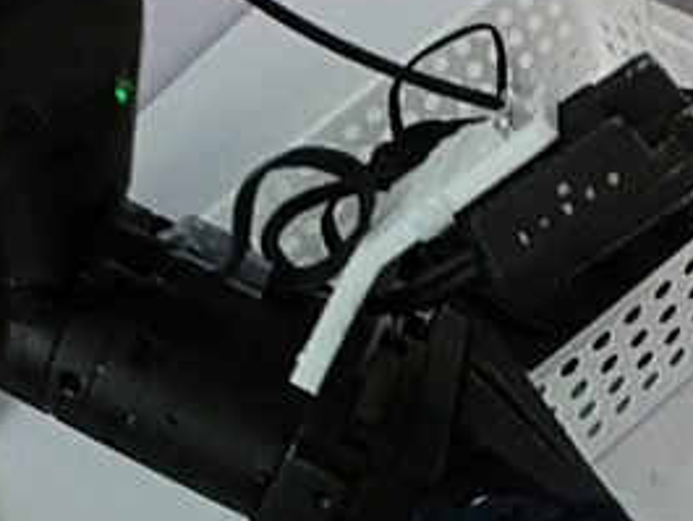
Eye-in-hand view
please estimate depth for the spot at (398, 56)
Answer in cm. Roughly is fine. Roughly 61 centimetres.
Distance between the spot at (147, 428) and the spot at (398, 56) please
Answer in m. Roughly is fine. Roughly 0.47 metres.
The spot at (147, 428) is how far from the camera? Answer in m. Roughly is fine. Roughly 0.19 metres.
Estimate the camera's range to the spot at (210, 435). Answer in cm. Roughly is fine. Roughly 19 centimetres.
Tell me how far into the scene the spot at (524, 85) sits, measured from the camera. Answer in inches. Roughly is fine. Roughly 19 inches.
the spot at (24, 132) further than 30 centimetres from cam No.
